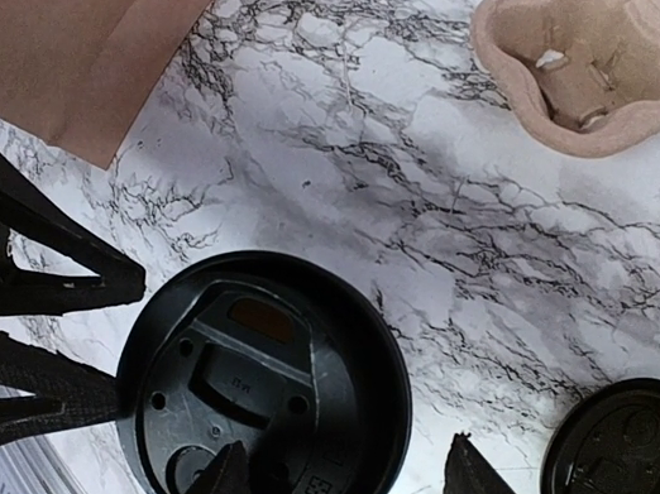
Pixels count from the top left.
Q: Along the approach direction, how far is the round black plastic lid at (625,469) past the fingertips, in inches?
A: 1.4in.
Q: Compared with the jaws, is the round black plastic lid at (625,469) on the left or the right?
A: Right.
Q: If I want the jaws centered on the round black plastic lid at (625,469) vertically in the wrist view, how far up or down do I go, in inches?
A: 3.3in down.
